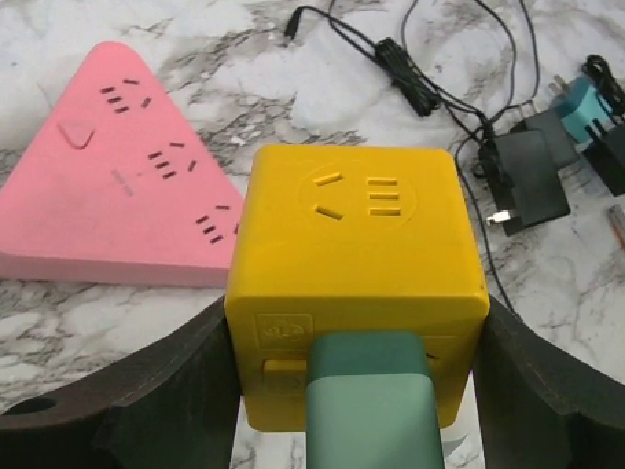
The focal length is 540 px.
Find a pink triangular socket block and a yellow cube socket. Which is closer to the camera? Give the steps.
Pink triangular socket block: pixel (116, 197), depth ≈ 26.1 cm
Yellow cube socket: pixel (357, 241), depth ≈ 12.6 cm
Compare the depths: 12.6 < 26.1
Answer: yellow cube socket
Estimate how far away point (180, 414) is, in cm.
9.5
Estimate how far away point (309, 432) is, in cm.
10.5
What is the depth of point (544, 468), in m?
0.08
